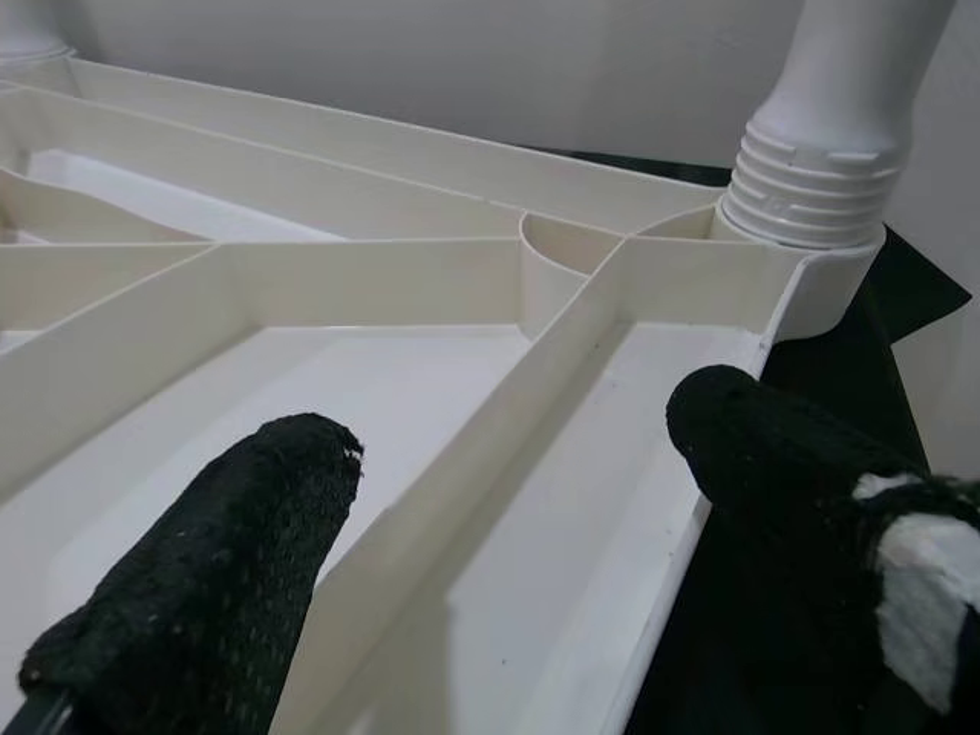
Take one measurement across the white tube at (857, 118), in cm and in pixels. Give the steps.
Physical span ≈ 4.4 cm
Edge pixels: (773, 91), (910, 136)
Span in the image = √((910 - 773)² + (136 - 91)²) = 144 px
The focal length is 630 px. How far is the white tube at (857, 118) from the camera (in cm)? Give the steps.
Depth = focal length · physical span / span in the image = 630 · 4.4 / 144 = 19.2 cm
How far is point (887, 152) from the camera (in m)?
0.194
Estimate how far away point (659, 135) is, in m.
0.405
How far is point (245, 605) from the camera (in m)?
0.064
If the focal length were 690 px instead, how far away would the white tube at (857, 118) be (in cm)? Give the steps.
Depth = focal length · physical span / span in the image = 690 · 4.4 / 144 = 21.1 cm
